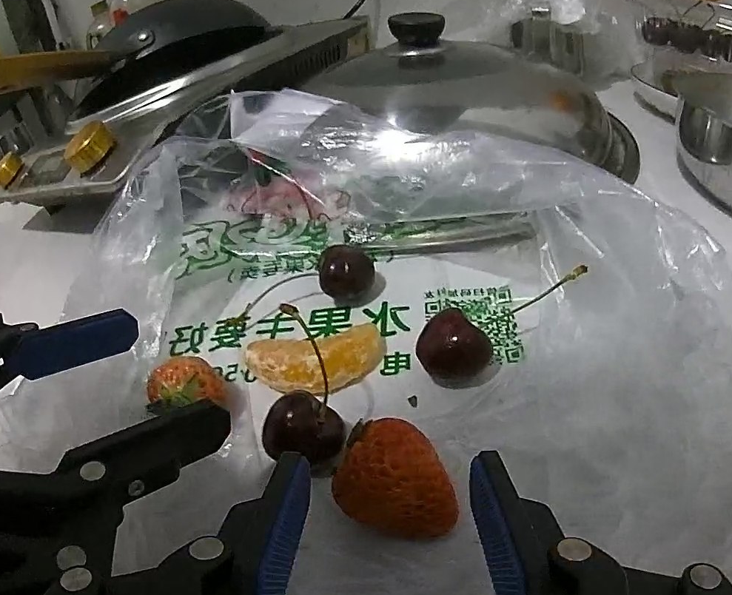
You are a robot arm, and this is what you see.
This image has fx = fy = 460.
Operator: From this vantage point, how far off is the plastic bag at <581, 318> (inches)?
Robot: 6.4
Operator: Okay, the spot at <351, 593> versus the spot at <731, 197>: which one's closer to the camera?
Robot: spot at <351, 593>
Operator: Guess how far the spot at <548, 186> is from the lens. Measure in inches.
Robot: 6.4
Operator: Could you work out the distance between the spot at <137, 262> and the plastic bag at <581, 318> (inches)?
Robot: 7.7
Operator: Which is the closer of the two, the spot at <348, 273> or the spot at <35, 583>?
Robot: spot at <35, 583>
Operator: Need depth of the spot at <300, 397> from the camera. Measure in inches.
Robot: 5.9
